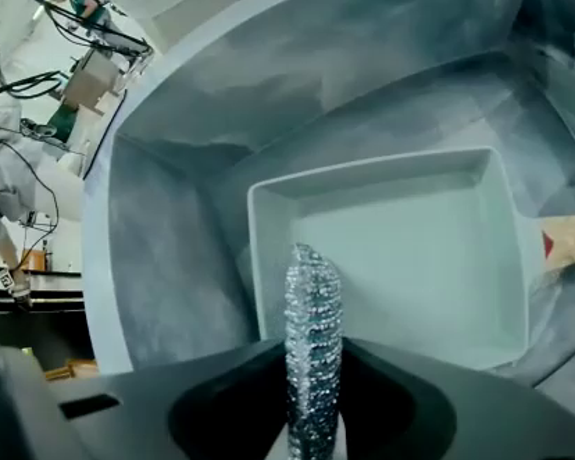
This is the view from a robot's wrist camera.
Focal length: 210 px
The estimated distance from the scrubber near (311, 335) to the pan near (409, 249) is 0.13 m.
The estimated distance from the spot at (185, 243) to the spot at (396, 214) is 0.18 m.
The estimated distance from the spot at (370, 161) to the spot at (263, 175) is 0.12 m.
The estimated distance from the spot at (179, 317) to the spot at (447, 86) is 0.32 m.
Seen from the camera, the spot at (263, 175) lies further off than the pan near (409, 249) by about 0.07 m.
